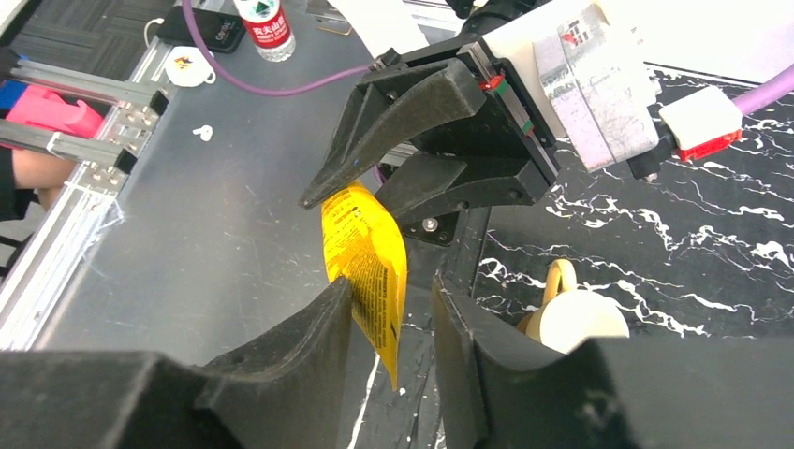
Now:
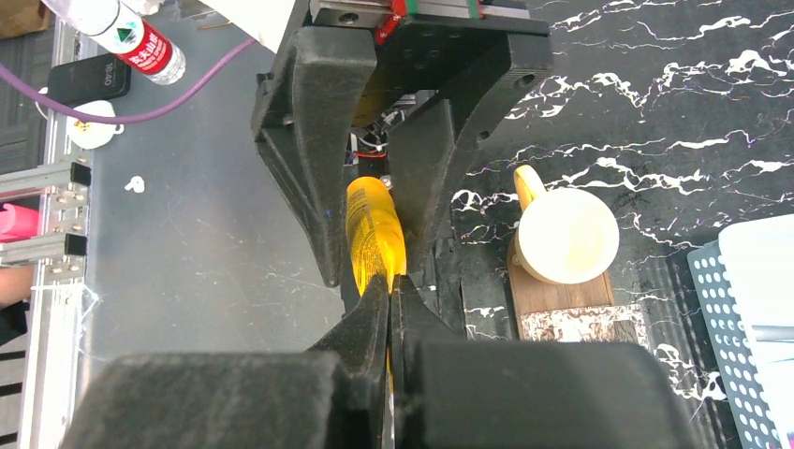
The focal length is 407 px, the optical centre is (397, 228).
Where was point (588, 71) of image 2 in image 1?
[636, 203]
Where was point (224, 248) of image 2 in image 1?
[259, 220]
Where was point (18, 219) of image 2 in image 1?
[84, 117]
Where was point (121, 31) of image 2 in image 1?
[260, 4]
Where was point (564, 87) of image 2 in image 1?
[611, 208]
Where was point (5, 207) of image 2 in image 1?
[78, 102]
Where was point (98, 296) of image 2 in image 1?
[123, 215]
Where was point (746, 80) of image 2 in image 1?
[766, 266]
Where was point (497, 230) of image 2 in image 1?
[511, 306]
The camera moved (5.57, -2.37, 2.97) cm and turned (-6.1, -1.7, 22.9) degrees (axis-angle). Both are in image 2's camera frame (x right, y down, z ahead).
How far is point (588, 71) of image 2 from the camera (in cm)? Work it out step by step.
Match in image 1: (636, 203)
Lens distortion: small
Without the rotation = (636, 203) rotated by (6.1, 1.7, -22.9) degrees = (620, 61)
Parallax in x = 620 - 588 = 32 px
Pixels from centre = 620 - 397 = 223 px
Depth = (focal length · move right - pixels from centre · move ahead) / parallax = (407 · 5.57 - 223 · 2.97) / 32 = (2266.99 - 662.31) / 32 = 1604.68 / 32 = 50.1 cm
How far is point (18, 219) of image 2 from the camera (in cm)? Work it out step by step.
Match in image 1: (84, 117)
Lens distortion: small
Without the rotation = (84, 117) rotated by (6.1, 1.7, -22.9) degrees = (71, 203)
Parallax in x = 71 - 18 = 53 px
Pixels from centre = 71 - 397 = -326 px
Depth = (focal length · move right - pixels from centre · move ahead) / parallax = (407 · 5.57 - (-326) · 2.97) / 53 = (2266.99 - (-968.22)) / 53 = 3235.21 / 53 = 61.0 cm
